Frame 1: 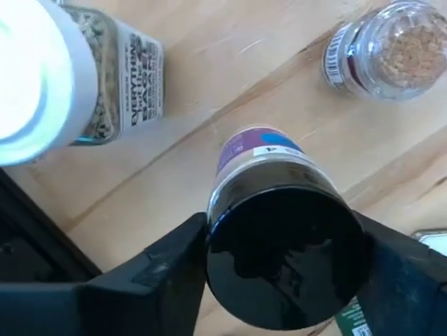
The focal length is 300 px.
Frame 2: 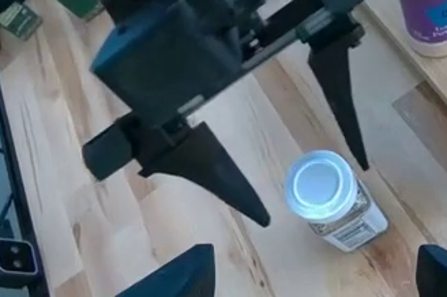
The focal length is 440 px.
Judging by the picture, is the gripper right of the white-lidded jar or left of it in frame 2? left
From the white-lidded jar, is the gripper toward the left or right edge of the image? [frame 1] right
